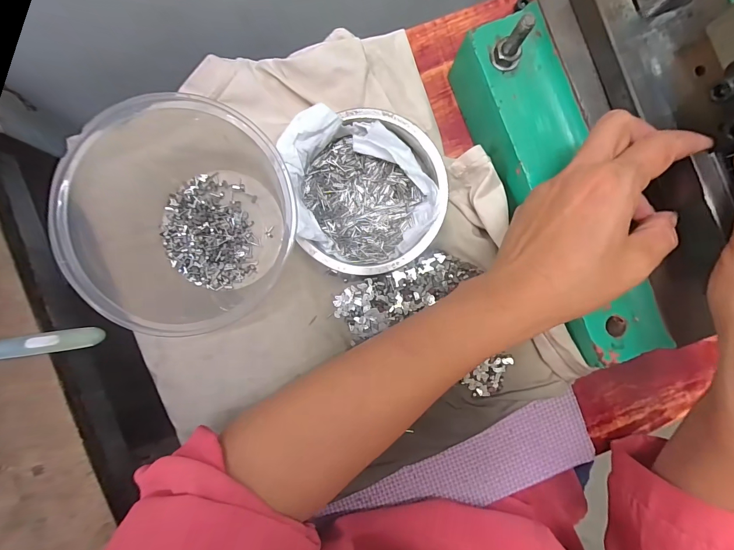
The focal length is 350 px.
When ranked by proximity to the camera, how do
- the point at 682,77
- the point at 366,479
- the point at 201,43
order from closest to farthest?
the point at 682,77 → the point at 366,479 → the point at 201,43

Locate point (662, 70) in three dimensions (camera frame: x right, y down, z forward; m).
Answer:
(0.182, -0.126, 0.216)

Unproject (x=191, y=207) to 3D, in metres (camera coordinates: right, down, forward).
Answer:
(-0.140, -0.054, 0.279)

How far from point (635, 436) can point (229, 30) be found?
556 mm

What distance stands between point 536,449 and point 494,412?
1.99 inches

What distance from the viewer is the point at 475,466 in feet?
0.94

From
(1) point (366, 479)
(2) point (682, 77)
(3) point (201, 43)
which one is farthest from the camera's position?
(3) point (201, 43)

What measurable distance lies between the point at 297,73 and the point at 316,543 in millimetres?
326

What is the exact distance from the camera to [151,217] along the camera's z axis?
27.4cm

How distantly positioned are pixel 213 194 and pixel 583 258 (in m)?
0.26

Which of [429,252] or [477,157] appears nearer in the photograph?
[477,157]

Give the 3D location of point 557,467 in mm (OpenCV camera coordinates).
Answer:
(157, 159, 289)

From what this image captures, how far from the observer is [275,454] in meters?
0.17

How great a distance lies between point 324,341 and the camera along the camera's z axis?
0.917 ft

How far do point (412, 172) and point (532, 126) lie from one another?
0.288 feet

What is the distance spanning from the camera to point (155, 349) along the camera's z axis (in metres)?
0.29

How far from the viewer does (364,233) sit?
0.942ft

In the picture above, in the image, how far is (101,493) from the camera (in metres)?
0.24

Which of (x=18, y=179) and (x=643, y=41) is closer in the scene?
(x=643, y=41)

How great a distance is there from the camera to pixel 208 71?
269 millimetres

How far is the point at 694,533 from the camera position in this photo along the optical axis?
0.20 metres
